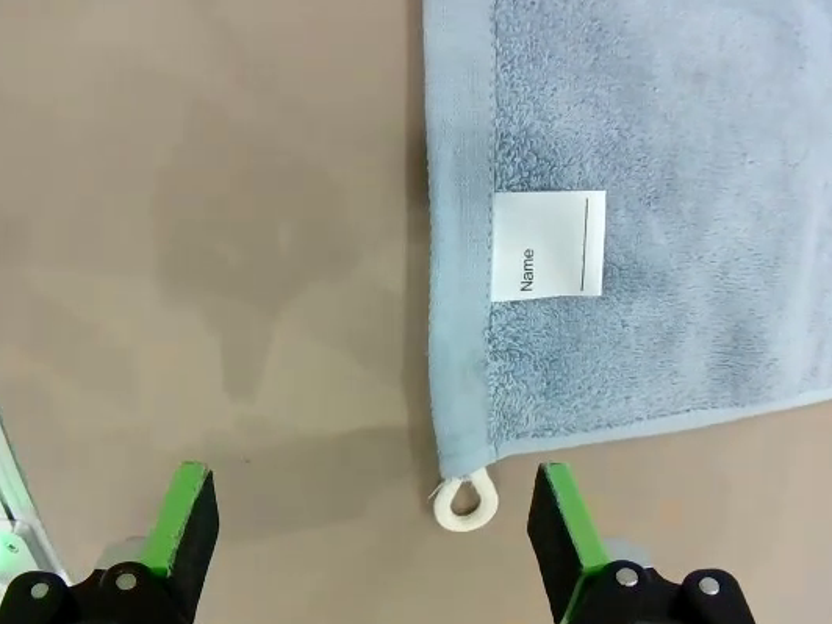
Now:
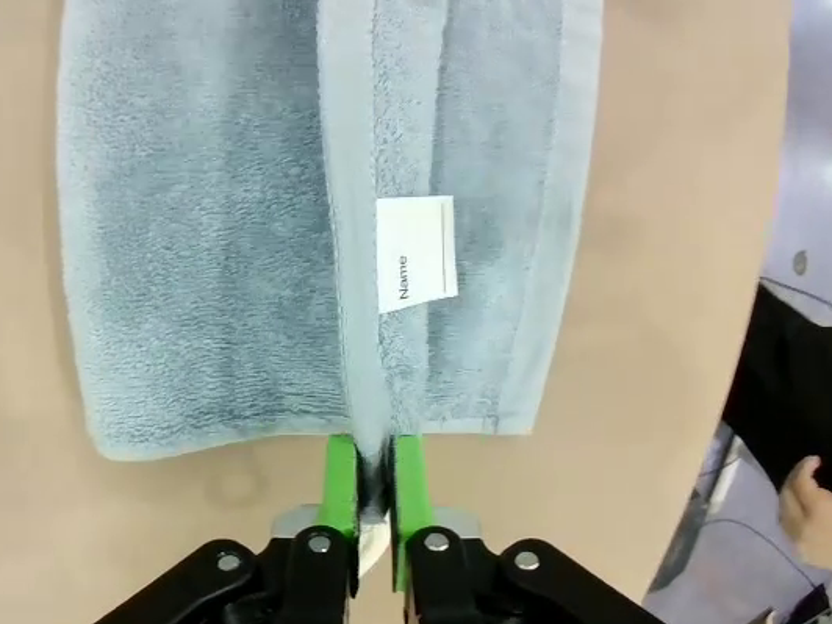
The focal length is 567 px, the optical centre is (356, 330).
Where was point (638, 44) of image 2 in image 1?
out of view
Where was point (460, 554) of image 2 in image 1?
on the gripper
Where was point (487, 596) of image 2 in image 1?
on the gripper
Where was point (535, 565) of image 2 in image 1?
on the gripper
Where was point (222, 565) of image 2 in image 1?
on the gripper
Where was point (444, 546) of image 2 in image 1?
on the gripper
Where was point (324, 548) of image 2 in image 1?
on the gripper
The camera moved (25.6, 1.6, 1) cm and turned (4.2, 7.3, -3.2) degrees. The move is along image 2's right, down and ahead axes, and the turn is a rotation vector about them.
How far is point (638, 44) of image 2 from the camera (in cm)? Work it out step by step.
Same point in image 1: out of view, so can't triangulate
Depth by eye ≈ 18.0 cm
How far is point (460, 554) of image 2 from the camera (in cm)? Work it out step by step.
Same point in image 1: it moves with the camera, so can't triangulate
Depth by eye ≈ 9.8 cm
